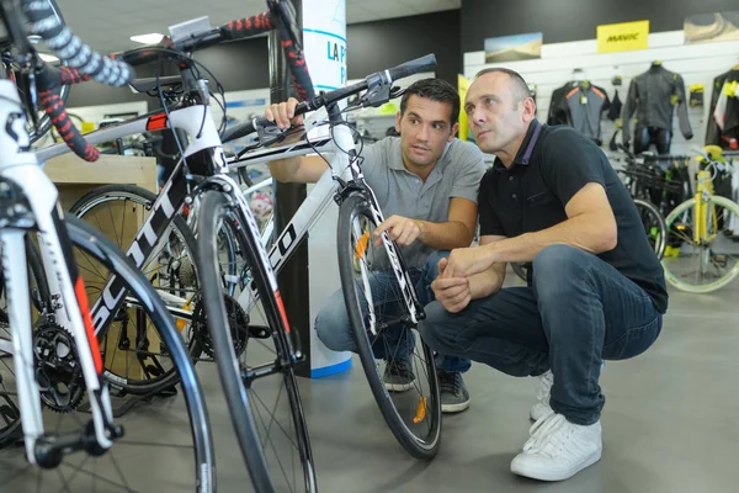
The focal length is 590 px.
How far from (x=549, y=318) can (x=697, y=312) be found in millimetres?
2613

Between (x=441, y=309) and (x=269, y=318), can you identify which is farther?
(x=441, y=309)

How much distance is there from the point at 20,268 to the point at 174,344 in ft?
0.92

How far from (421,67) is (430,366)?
875mm

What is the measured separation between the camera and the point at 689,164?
6.38 metres

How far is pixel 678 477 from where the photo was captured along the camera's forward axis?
1.52m

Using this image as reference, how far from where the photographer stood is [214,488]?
1.09 metres

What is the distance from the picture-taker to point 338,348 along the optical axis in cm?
196

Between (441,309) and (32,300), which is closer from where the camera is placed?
(32,300)

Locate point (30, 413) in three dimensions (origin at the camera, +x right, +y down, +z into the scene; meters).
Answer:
(-0.54, 0.27, 0.94)

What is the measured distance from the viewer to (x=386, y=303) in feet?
6.25

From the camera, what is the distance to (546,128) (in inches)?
68.3

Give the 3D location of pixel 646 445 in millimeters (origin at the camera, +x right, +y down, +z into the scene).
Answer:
(799, 575, 1719)

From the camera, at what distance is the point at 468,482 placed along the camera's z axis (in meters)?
1.50

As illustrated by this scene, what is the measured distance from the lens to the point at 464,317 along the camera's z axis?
169 centimetres

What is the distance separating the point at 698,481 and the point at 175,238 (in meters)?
1.74

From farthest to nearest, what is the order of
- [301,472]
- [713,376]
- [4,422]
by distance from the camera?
[713,376], [4,422], [301,472]

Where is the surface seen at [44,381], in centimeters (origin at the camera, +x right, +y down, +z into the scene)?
(-70, 29, 128)

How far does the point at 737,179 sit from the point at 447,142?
476 centimetres

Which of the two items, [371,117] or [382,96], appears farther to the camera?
[371,117]

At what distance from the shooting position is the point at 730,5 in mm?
6285

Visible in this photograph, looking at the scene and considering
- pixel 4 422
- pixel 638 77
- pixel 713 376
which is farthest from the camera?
pixel 638 77

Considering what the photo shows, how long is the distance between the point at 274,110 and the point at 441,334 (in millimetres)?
784
